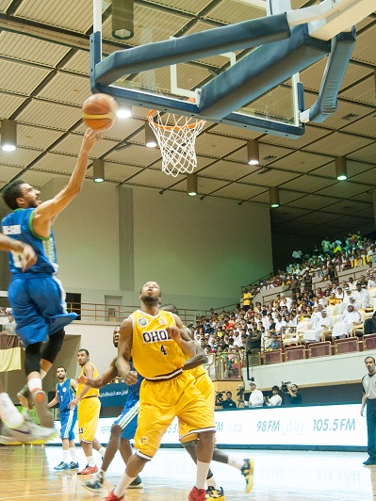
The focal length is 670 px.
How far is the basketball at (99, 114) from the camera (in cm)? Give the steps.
Edge pixels: (99, 93), (99, 132)
Real span: about 28.7 cm
Span in the image = 132 - 93 = 39 px
Distance = focal length * real span / span in the image = 670 * 28.7 / 39 = 493.1 cm
